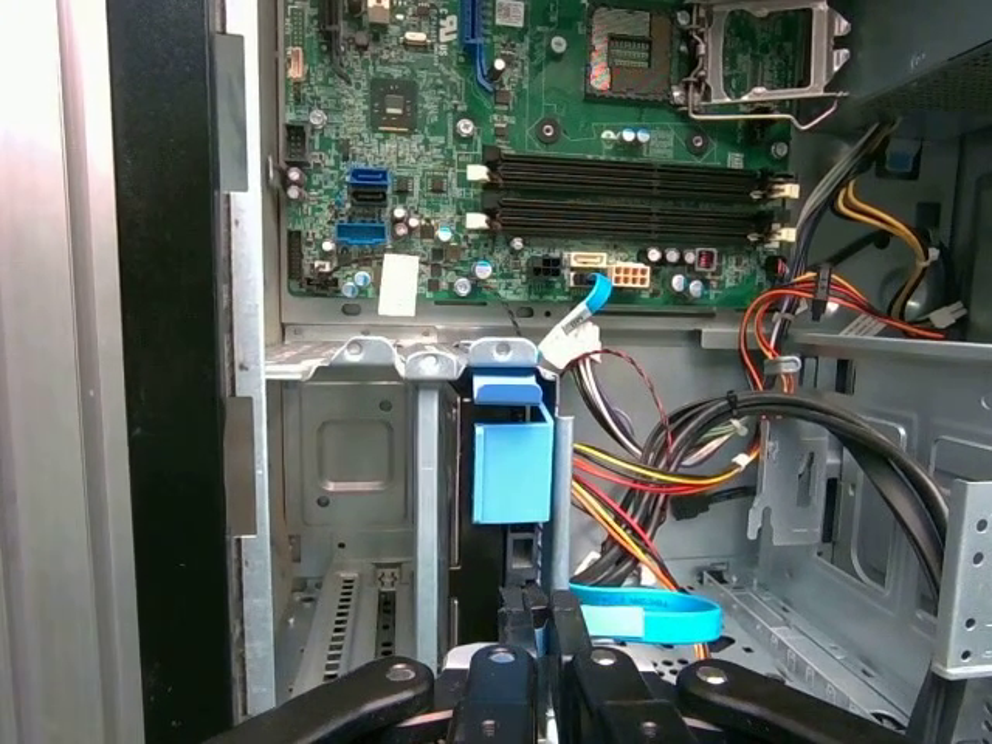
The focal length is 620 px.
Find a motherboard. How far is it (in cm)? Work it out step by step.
Pixel: (512, 143)
Endpoints: (282, 155), (788, 155)
Size in the image = 788 − 282 = 506 px
Actual size ≈ 24.2 cm
Depth = focal length × actual size ÷ size in the image = 620 × 24.2 ÷ 506 = 29.7 cm
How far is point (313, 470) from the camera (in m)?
0.303
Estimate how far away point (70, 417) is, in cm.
28.7
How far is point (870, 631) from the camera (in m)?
0.254
